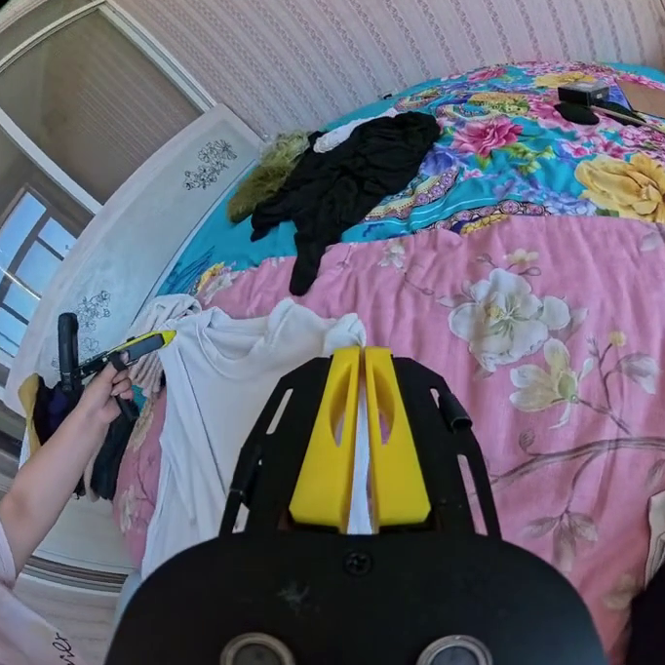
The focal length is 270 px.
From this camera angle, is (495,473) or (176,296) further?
(176,296)

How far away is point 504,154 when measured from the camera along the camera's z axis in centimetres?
45.7

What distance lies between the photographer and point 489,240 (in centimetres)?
36.2

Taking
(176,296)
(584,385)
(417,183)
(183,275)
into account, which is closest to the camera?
(584,385)

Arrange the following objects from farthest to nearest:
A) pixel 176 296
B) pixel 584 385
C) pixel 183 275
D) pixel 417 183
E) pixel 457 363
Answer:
1. pixel 183 275
2. pixel 176 296
3. pixel 417 183
4. pixel 457 363
5. pixel 584 385

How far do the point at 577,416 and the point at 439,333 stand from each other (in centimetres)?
19.0

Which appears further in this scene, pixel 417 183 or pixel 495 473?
pixel 417 183

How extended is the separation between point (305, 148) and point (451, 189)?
0.835m

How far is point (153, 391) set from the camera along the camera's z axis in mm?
740

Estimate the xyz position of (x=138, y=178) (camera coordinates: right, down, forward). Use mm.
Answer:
(-1086, -858, 1192)

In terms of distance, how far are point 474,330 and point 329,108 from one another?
1764 millimetres

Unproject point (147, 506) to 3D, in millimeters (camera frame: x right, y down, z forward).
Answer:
(-478, 426, 522)

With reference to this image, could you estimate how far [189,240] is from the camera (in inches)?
55.96

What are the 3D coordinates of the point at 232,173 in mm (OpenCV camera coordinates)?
(-660, -1034, 1573)

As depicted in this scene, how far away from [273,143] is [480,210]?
1.078 m

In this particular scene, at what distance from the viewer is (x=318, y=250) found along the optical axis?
587 millimetres

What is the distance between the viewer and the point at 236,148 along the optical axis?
61.96 inches

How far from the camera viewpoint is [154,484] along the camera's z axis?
0.542 m

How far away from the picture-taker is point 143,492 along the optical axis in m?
0.553

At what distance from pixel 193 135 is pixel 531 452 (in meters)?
2.097

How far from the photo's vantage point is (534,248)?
0.310m

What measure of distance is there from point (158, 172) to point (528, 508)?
1941 mm

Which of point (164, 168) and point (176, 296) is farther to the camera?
point (164, 168)
